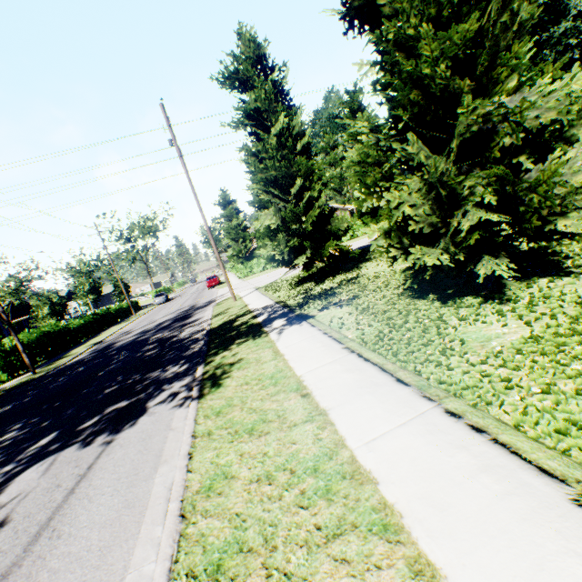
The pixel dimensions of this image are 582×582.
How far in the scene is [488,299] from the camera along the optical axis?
6074mm

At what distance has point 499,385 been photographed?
11.6 ft

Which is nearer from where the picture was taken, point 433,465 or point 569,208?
point 433,465

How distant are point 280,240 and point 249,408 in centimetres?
951

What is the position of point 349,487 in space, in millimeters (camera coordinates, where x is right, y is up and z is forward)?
(552, -1854, 2740)

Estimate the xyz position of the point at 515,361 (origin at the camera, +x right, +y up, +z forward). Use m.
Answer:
(2.96, -0.93, 3.85)

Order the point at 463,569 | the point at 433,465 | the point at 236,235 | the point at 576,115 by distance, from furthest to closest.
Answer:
the point at 236,235, the point at 576,115, the point at 433,465, the point at 463,569

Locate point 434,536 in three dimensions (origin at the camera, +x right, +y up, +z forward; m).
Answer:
(1.05, -1.80, 2.12)

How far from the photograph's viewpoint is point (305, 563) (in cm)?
223

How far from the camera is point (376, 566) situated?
6.75 feet

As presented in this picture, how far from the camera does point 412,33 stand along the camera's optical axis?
473 cm

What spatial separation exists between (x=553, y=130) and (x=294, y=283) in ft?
45.8

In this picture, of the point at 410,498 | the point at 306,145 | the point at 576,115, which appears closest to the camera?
the point at 410,498

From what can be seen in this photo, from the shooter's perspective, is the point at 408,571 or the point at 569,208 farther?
the point at 569,208

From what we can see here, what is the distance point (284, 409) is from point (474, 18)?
6.44 meters

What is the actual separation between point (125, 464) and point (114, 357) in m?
10.8

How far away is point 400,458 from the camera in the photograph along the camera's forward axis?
288cm

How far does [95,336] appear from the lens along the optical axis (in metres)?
26.7

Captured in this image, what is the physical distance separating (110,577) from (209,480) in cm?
113

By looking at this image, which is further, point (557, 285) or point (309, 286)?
point (309, 286)

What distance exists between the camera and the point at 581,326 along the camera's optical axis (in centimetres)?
402

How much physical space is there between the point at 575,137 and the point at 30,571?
9582mm

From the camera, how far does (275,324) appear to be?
31.3 ft
